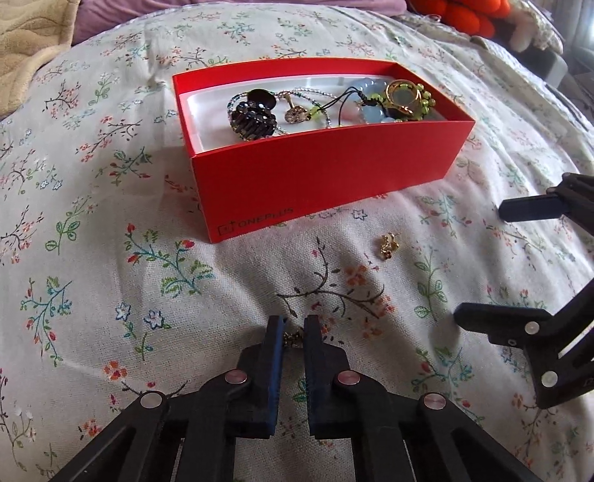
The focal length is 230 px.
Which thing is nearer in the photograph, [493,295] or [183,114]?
[183,114]

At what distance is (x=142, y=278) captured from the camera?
0.115 meters

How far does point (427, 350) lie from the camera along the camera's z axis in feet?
0.383

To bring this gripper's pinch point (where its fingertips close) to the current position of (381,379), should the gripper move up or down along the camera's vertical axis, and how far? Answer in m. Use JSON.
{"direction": "down", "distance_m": 0.024}

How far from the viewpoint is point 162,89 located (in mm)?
203

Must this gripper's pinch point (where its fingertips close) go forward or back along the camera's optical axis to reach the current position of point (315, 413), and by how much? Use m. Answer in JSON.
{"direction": "back", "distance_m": 0.064}

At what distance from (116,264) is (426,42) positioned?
20.57 inches

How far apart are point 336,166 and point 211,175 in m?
0.061

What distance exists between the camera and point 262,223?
14.1 cm

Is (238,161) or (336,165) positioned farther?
(336,165)

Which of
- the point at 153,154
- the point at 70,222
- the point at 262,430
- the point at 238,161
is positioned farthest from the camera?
the point at 153,154

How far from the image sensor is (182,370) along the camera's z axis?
0.100 m

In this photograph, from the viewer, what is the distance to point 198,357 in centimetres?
10.4

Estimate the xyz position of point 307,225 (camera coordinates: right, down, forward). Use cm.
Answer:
(0.5, -1.3, 14.7)

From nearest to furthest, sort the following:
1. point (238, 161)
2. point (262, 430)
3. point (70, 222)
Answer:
point (262, 430), point (238, 161), point (70, 222)

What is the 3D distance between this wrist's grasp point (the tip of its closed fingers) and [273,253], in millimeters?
35

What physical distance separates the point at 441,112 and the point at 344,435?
0.207 meters

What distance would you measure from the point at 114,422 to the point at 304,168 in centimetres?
12.3

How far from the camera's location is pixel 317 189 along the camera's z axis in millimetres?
137

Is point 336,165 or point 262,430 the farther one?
point 336,165

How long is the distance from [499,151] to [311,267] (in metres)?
0.252

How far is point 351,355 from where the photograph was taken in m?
0.114

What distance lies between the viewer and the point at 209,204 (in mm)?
113

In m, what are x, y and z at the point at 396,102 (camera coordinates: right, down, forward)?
(0.069, -0.103, 0.162)

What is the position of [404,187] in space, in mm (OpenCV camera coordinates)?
(73, -42, 172)

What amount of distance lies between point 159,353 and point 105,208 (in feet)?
0.305

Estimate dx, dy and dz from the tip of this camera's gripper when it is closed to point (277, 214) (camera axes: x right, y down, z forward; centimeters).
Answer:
(-1.0, -5.3, 1.0)
